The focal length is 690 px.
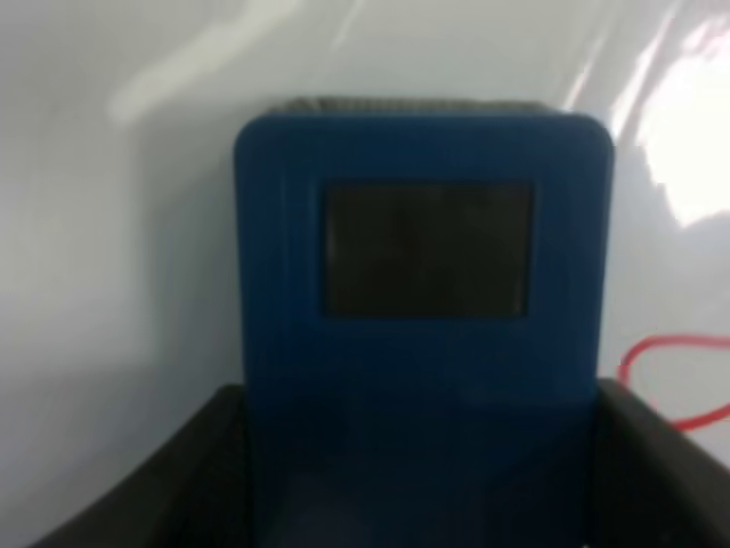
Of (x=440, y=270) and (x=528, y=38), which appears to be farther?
(x=528, y=38)

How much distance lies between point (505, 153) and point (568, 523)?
5.4 cm

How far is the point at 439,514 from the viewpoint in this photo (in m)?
0.10

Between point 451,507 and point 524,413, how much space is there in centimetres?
1.7

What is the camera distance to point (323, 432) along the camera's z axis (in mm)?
99

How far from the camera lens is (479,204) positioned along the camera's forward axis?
0.09 meters

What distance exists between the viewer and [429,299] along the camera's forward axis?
96mm

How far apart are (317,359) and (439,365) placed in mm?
17

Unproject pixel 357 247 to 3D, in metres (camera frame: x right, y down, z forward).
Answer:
(-0.001, -0.003, 0.094)

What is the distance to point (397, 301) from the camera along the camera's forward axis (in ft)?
0.31

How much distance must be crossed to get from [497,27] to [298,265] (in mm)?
62

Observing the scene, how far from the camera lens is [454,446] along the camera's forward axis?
0.326ft

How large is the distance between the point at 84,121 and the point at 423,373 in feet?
0.24

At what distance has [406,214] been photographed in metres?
0.09

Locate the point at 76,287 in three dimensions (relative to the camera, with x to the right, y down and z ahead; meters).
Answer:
(-0.051, 0.003, 0.125)

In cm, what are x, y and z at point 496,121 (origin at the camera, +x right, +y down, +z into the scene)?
(1.8, -2.0, 9.2)

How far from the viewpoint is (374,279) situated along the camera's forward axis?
95 millimetres

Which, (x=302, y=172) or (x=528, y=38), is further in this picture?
(x=528, y=38)

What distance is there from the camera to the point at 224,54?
12.2 centimetres

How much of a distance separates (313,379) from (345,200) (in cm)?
2.6
